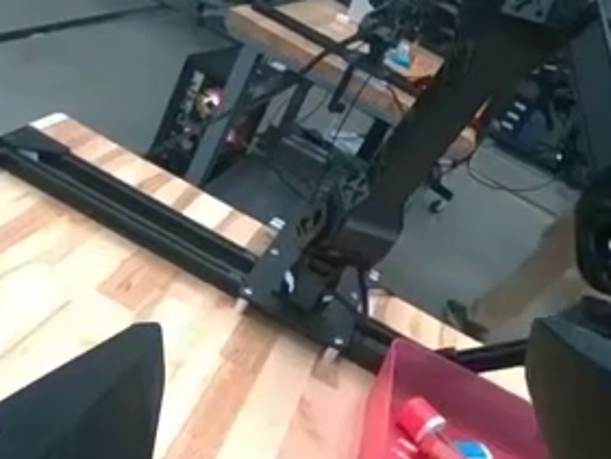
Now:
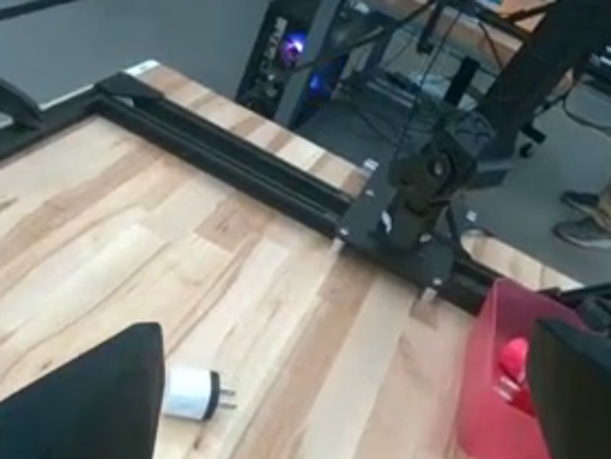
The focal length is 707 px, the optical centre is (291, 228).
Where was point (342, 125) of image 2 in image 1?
[255, 181]
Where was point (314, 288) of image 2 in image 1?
[216, 348]
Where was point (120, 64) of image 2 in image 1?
[27, 116]
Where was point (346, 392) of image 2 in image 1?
[245, 455]
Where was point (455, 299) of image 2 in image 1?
[356, 357]
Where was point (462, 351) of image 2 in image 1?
[361, 411]
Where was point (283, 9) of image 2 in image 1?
[200, 64]
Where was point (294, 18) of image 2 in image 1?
[211, 72]
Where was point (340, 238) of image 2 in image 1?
[243, 297]
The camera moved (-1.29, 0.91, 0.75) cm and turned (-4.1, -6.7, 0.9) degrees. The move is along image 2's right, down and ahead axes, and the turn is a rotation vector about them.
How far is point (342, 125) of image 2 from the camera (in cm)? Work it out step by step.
In image 1: (255, 181)
Lens distortion: small
Corrected for the turn = (255, 181) rotated by (4.1, 6.7, -0.9) degrees = (337, 130)
Disparity in x = 337 − 342 = -5 px, too small to triangulate
Depth ≈ 275.0 cm
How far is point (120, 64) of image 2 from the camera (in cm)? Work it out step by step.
In image 1: (27, 116)
Lens distortion: small
Corrected for the turn = (27, 116) rotated by (4.1, 6.7, -0.9) degrees = (113, 72)
Disparity in y = 72 − 64 = 8 px, too small to triangulate
Depth ≈ 307.8 cm
